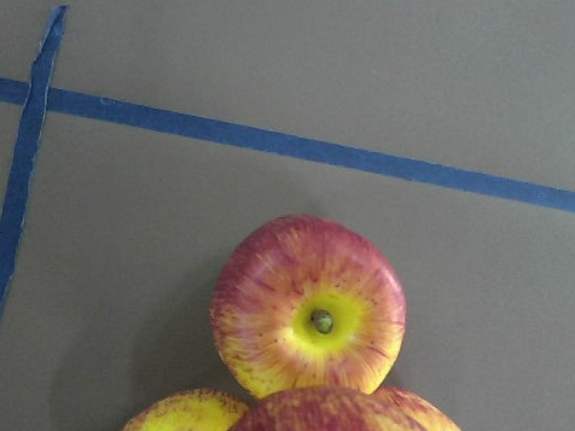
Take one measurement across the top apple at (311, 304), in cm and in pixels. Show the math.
True size ≈ 7.0 cm
Endpoints: (210, 309), (404, 300)
Apparent size = √((404 - 210)² + (309 - 300)²) = 194 px
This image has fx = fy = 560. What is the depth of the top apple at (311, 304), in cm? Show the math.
Distance = focal length · true size / apparent size = 560 · 7.0 / 194 = 20.2 cm
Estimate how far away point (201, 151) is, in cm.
24.1
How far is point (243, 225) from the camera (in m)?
0.242
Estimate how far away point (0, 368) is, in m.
0.228
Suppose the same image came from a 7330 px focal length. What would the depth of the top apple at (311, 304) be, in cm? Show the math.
Distance = focal length · true size / apparent size = 7330 · 7.0 / 194 = 264.5 cm
